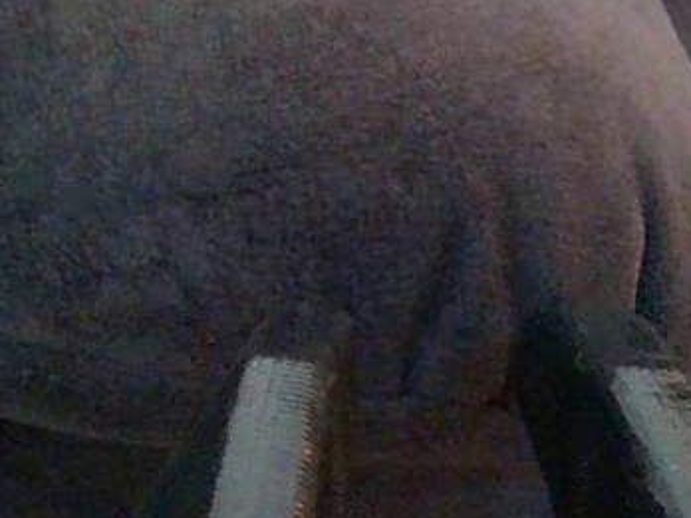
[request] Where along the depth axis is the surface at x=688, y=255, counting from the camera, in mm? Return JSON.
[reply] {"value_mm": 135}
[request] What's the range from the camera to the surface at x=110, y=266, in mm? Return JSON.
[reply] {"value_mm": 122}
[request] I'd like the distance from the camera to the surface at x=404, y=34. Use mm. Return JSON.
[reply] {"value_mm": 121}
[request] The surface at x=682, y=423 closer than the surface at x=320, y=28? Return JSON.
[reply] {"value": true}
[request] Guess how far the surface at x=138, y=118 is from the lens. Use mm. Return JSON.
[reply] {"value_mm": 117}
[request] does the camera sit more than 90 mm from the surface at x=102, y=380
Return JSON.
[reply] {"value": true}
